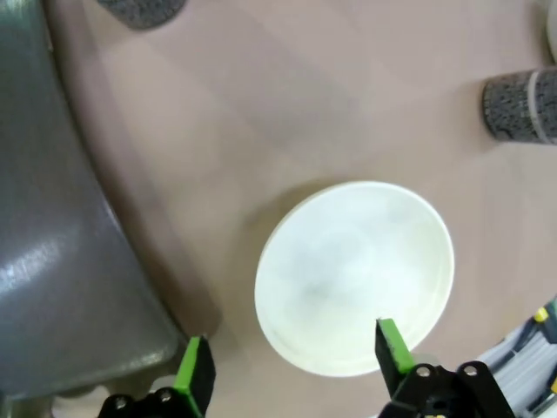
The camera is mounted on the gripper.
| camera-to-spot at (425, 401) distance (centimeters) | 7.4 |
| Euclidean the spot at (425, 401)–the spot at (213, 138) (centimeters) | 16.6 |
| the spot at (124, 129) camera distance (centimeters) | 17.2 |
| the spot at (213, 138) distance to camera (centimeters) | 18.0 |
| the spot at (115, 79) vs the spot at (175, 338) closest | spot at (115, 79) |
